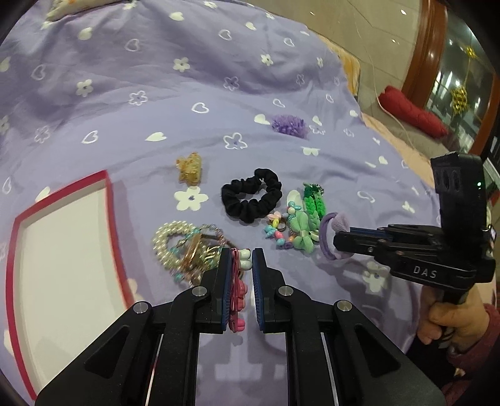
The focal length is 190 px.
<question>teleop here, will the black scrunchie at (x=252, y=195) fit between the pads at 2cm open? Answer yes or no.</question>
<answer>No</answer>
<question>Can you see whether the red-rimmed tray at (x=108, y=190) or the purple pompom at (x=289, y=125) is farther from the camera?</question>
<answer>purple pompom</answer>
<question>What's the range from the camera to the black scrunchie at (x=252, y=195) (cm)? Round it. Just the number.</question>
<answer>26</answer>
